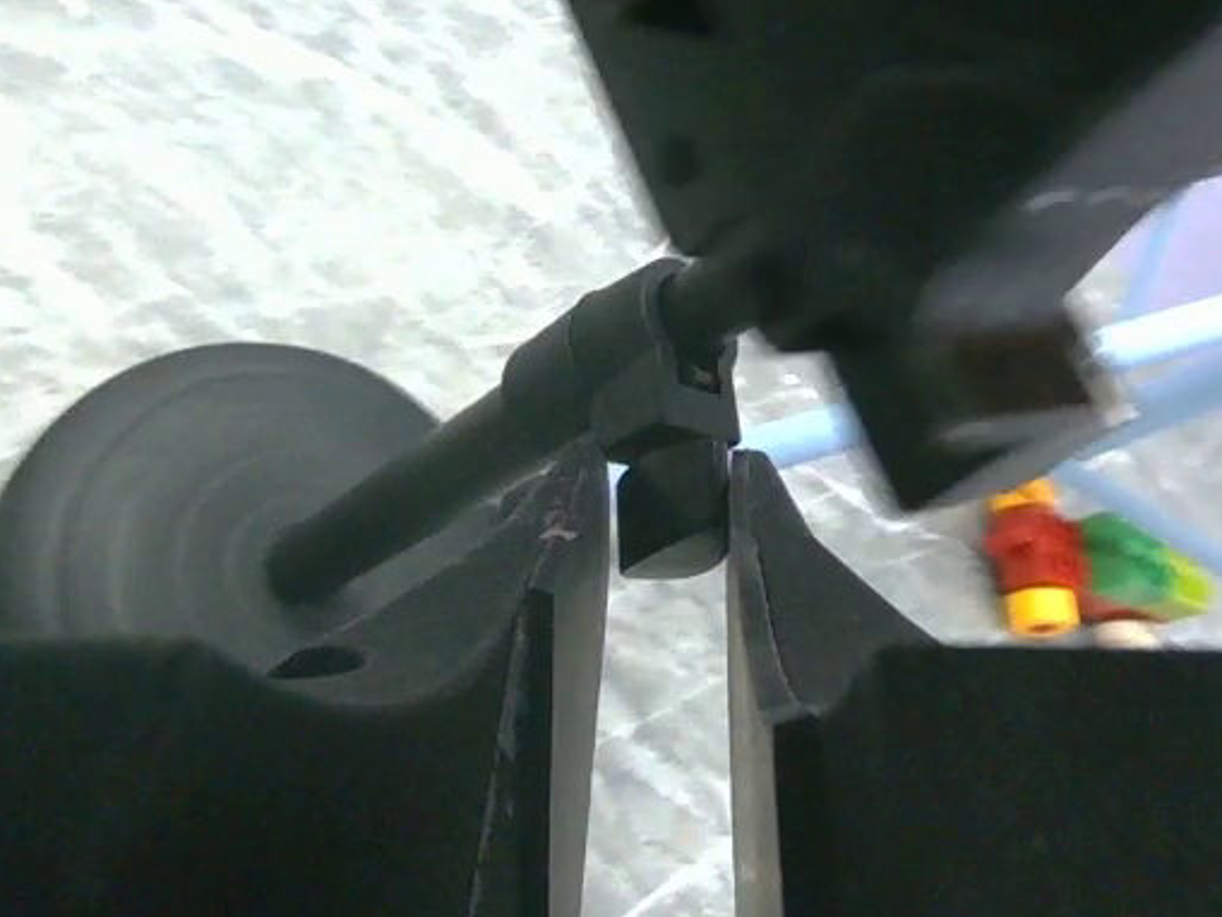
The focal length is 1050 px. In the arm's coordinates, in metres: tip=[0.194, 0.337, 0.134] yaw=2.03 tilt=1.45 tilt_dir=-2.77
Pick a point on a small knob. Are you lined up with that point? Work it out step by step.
Small knob: pixel (671, 519)
Going straight down, the gripper lands at: (667, 471)
Gap right in the image ≈ -0.004 m
Gap up in the image ≈ -0.010 m
Image right, in the arm's axes = (cos(yaw), sin(yaw)) = (cos(2.03), sin(2.03)) = (-0.443, 0.896)
Image up, in the arm's axes = (-sin(yaw), cos(yaw)) = (-0.896, -0.443)
Move = gap right × image right + gap up × image up = -0.004 × (-0.443, 0.896) + (-0.010) × (-0.896, -0.443) = (0.011, 0.001) m
Target = tip + move = (0.194, 0.337) + (0.011, 0.001) = (0.205, 0.338) m
Length of the move = √(0.011² + 0.001²) = 0.011 m
Lined up (within 0.02 m)? 0.011 < 0.02, so yes
